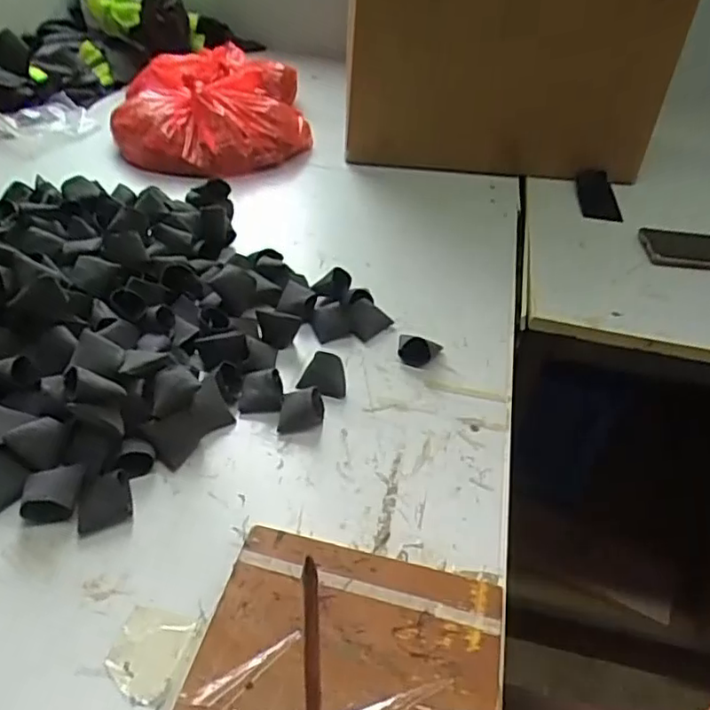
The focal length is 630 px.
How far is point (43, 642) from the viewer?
384 mm

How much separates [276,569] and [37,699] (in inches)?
6.03

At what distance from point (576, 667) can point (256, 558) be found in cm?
98.3

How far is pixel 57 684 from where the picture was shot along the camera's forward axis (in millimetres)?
366

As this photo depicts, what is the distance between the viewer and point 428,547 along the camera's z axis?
0.458 metres

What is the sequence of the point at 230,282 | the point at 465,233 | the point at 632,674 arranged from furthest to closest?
the point at 632,674 > the point at 465,233 > the point at 230,282

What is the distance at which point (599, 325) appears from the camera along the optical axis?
0.685 metres

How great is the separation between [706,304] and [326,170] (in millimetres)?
532

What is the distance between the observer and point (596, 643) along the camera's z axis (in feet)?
3.698

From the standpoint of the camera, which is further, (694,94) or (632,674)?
(632,674)

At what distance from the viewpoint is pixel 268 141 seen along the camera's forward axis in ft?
2.955

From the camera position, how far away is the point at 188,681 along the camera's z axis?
1.219 ft

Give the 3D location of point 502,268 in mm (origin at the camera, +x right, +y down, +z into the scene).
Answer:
(242, -141, 1023)

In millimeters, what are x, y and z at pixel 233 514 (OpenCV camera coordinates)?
(-90, 119, 466)

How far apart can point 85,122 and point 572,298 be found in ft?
2.516

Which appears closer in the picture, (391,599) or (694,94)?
(391,599)

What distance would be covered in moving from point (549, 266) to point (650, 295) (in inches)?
4.96

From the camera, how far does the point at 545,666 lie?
1.159 metres

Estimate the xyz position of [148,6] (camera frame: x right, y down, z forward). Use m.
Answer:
(-0.375, -0.633, 1.138)

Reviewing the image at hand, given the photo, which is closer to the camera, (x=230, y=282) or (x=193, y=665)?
(x=193, y=665)

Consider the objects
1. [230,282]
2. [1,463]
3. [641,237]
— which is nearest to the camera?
[1,463]

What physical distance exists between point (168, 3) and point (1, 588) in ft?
3.616

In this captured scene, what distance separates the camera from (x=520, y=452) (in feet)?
3.323
